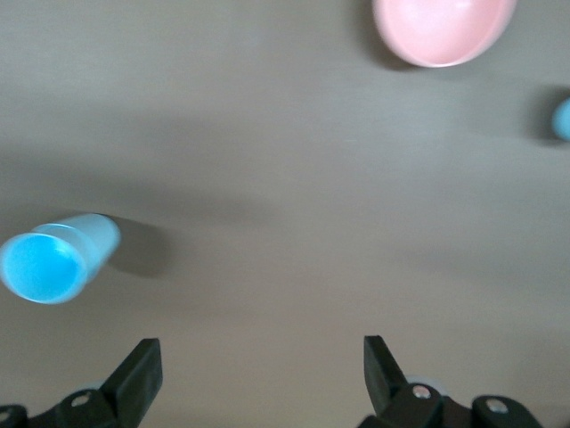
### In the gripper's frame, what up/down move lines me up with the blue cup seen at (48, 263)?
0.9 in down

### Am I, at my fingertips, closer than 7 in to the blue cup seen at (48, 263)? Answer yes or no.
No

